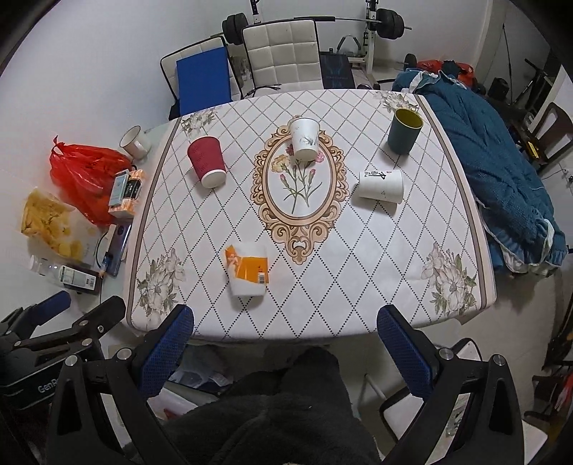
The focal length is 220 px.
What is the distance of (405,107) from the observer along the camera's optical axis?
513 millimetres

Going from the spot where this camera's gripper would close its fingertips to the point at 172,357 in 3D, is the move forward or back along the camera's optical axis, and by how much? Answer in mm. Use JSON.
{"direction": "back", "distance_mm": 49}

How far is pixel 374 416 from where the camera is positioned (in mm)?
821

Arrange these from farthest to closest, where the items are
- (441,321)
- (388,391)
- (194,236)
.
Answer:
(388,391) → (194,236) → (441,321)

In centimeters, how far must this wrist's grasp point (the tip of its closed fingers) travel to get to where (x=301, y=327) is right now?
27.1

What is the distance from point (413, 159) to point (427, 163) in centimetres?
4.1

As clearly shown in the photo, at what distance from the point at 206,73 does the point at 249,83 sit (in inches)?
12.68

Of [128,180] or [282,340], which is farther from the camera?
[128,180]

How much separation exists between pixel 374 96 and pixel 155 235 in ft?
2.462

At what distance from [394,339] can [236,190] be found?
0.459m

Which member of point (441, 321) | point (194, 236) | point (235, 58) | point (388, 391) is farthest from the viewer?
point (235, 58)

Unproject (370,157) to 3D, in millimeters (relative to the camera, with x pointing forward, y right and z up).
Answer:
(465, 203, 199)

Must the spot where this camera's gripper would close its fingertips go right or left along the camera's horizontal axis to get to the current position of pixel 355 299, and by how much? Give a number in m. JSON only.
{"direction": "right", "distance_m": 0.127}

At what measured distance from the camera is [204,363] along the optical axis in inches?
36.05

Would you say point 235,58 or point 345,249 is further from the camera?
point 235,58

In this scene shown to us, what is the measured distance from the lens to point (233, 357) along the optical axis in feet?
3.321

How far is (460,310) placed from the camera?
32.6 cm

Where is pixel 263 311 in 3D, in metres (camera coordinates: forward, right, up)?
(0.390, -0.038, -0.128)

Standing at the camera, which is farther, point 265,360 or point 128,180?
point 265,360

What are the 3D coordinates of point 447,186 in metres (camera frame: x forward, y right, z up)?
(0.415, 0.398, 0.136)

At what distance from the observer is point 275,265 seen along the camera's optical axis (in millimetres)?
417

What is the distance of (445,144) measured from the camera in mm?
452

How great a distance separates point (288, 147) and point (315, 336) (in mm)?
425

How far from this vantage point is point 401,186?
0.362m

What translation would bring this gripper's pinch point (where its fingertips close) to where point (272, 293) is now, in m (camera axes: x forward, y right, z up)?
(0.270, -0.023, -0.059)

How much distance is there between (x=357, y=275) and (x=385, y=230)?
0.109 metres

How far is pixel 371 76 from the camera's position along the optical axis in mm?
1585
